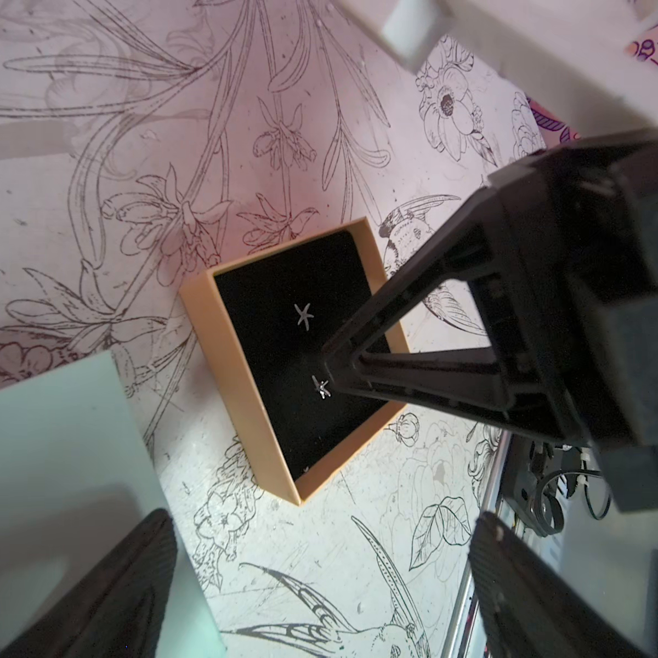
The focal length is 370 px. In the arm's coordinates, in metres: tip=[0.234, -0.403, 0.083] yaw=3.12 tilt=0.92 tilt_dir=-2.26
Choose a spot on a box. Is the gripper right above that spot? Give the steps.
Box: pixel (268, 305)
Spot straight below the gripper: (214, 486)
Offset right in the image ≈ 0.008 m
Offset up in the image ≈ 0.066 m
Image right, in the arm's axes = (cos(yaw), sin(yaw)) = (cos(3.12), sin(3.12)) = (-1.000, 0.022)
Image up, in the arm's axes = (-sin(yaw), cos(yaw)) = (-0.022, -1.000)
Move = offset right * image right + offset up * image up = 0.008 * (-1.000, 0.022) + 0.066 * (-0.022, -1.000) = (-0.009, -0.066) m
Target = tip + move = (0.234, -0.403) + (-0.009, -0.066) = (0.225, -0.469) m
Distance to move = sqrt((-0.009)^2 + (-0.066)^2) = 0.067 m
Lined up (within 0.02 m)? 0.067 >= 0.02, so no
